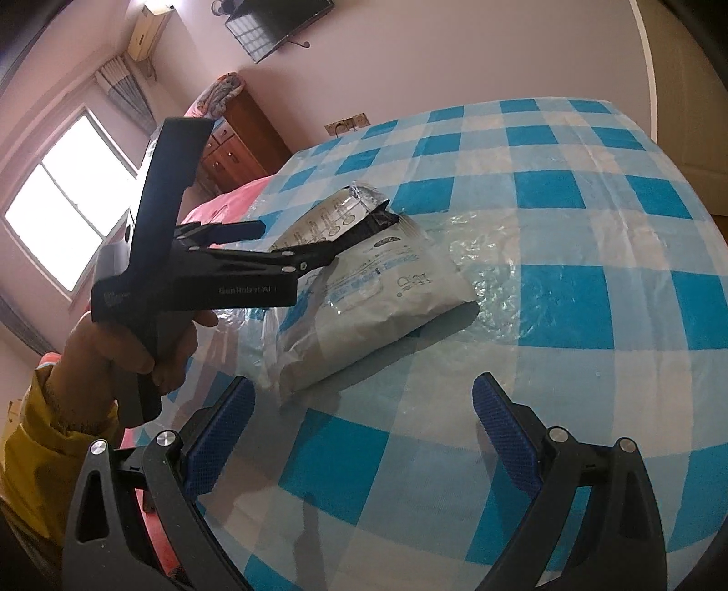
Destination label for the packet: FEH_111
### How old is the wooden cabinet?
The photo can't show the cabinet's age.

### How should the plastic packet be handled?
Grip gently to avoid tearing it.

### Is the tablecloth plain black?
No, it isn't.

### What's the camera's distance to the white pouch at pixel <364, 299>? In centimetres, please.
It's 16.3cm away.

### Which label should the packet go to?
FEH_111

